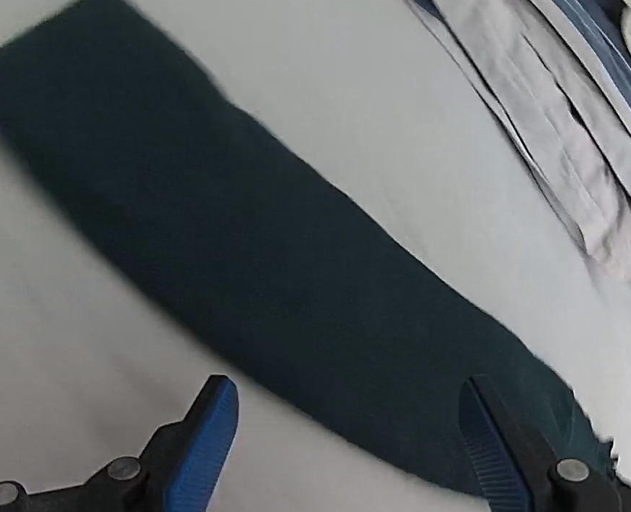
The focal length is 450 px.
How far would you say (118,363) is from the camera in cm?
12.7

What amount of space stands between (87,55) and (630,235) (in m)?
0.777

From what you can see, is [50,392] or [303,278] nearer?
[50,392]

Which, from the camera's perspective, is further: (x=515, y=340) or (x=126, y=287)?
(x=515, y=340)

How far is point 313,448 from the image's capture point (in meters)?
0.163

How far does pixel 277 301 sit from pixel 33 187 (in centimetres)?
10.3

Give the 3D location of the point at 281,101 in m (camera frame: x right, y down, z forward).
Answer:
(-0.020, -0.088, 0.244)

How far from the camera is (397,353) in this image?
0.701 ft

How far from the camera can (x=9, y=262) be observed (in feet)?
0.370

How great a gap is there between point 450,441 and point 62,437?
0.187 metres

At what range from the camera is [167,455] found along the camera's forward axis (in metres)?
0.081

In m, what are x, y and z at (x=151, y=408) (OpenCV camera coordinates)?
(-0.052, 0.047, 0.128)

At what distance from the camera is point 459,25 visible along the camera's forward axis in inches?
22.00

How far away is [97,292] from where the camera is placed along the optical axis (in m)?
0.131

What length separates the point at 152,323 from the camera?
0.141 m

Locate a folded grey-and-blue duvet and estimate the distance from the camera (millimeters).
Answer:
(564, 111), 586 millimeters

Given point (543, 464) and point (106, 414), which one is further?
point (106, 414)

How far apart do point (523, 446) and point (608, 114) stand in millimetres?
720
